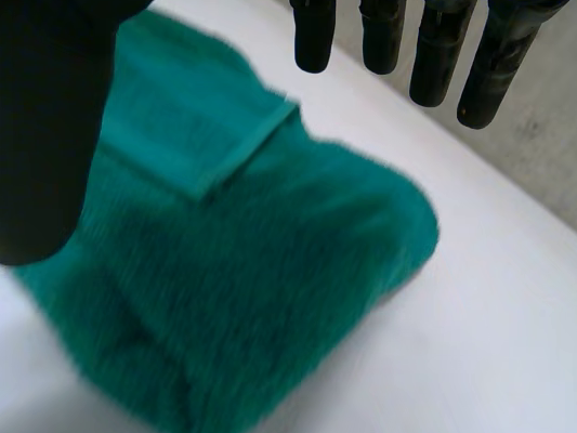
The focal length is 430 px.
- farthest of the spot at 512,404 and the spot at 485,256: the spot at 485,256
- distance camera to the spot at 537,131: 58.0 cm
- the spot at 414,131 camera distance: 54.1 cm
- the spot at 494,259 minus the spot at 407,317 depth: 11.6 cm
- spatial distance the spot at 414,131 to the spot at 485,256: 24.0 cm
- measured depth of the spot at 358,110: 48.3 cm
